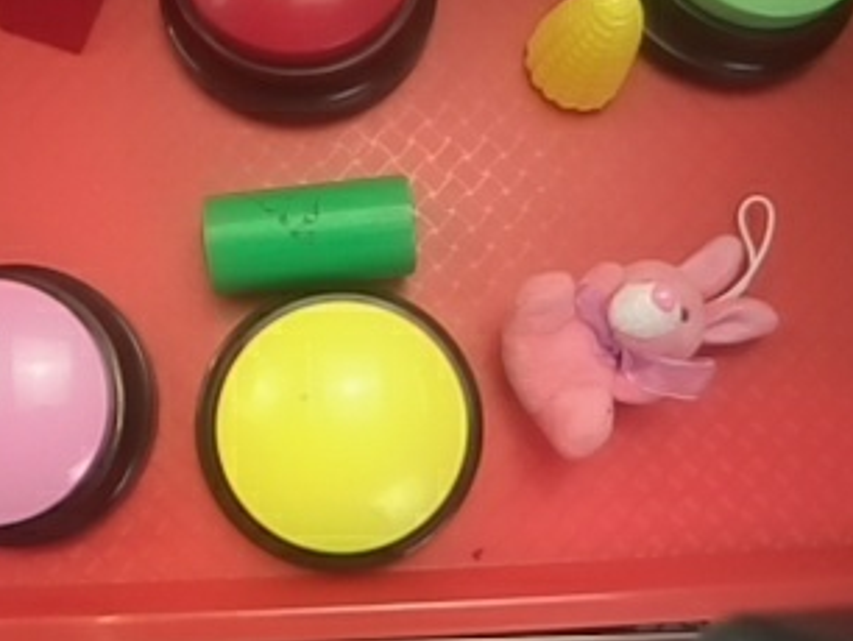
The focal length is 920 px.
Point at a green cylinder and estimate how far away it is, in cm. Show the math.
Location: (308, 235)
Edge pixels: (205, 246), (416, 225)
Size in pixels = sqrt((416 - 205)^2 + (246 - 225)^2) = 212 px
Actual size: about 6.4 cm
Distance = focal length * actual size / size in pixels = 920 * 6.4 / 212 = 27.8 cm
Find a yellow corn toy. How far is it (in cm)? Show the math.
Location: (589, 45)
Edge pixels: (554, 9), (626, 81)
Size in pixels = sqrt((626 - 554)^2 + (81 - 9)^2) = 102 px
Actual size: about 3.3 cm
Distance = focal length * actual size / size in pixels = 920 * 3.3 / 102 = 29.8 cm
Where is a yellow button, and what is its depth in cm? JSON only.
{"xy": [341, 425], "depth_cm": 26.6}
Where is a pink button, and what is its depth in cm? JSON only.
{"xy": [4, 399], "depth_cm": 26.7}
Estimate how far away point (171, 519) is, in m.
0.30
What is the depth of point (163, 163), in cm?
30.1
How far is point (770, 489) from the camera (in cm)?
29.8
